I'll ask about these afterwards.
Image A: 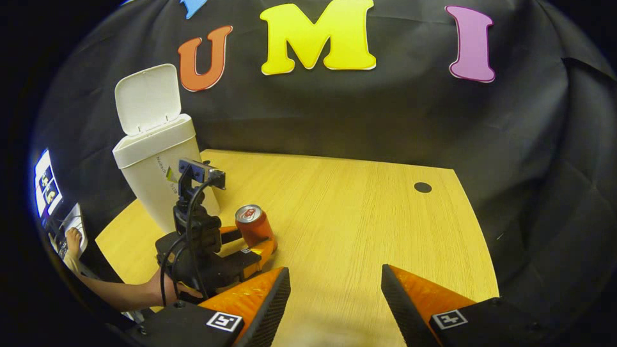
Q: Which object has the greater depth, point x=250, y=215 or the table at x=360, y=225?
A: the table at x=360, y=225
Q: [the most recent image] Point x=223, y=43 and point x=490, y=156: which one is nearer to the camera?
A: point x=490, y=156
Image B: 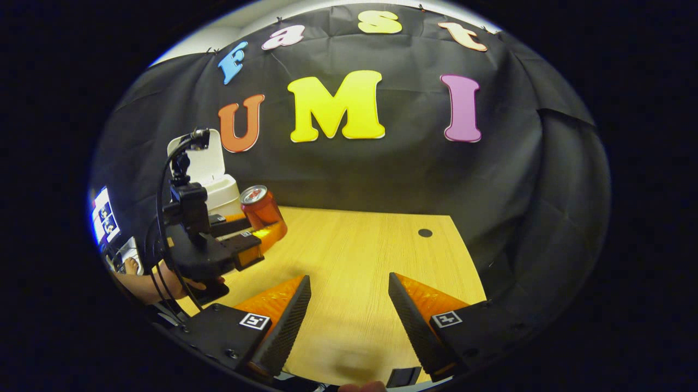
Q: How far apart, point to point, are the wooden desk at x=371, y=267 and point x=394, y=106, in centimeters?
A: 58.0 cm
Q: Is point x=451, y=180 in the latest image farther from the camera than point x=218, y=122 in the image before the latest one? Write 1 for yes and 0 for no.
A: 0
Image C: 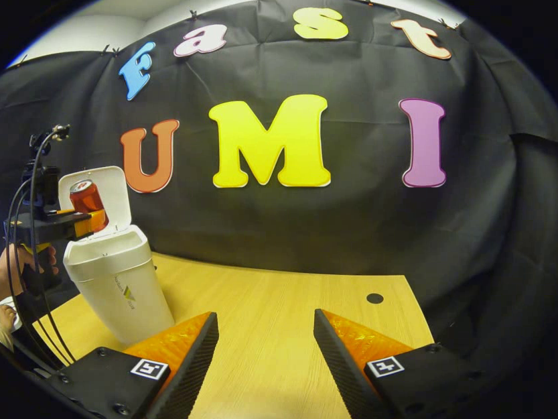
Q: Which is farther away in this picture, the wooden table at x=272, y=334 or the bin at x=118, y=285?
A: the wooden table
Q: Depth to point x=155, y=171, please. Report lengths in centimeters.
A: 68.3 cm
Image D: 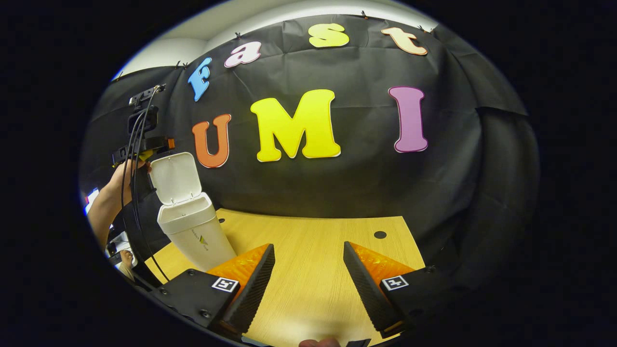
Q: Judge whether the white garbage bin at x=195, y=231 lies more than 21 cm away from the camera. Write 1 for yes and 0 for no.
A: 1
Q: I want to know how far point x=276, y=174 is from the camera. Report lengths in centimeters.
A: 66.2 cm
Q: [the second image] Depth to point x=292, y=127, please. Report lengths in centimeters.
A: 59.7 cm
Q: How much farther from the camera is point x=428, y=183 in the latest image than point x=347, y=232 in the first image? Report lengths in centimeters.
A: 10.1 cm
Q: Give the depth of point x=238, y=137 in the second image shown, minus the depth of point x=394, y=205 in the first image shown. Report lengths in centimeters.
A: 17.1 cm
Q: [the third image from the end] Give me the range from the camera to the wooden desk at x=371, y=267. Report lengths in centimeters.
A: 45.7 cm
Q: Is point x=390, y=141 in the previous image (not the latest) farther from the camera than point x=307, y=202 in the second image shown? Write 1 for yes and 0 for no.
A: 0
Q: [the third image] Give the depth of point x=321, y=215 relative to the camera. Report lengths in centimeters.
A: 61.7 cm
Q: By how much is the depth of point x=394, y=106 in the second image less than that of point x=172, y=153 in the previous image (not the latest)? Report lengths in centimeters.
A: 16.2 cm
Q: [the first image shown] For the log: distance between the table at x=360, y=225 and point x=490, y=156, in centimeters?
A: 51.9 cm
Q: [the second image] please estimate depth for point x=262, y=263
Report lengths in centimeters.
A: 46.5 cm
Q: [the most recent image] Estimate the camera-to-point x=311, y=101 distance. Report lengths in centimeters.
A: 52.5 cm
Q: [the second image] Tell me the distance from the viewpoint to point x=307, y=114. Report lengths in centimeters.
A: 56.1 cm
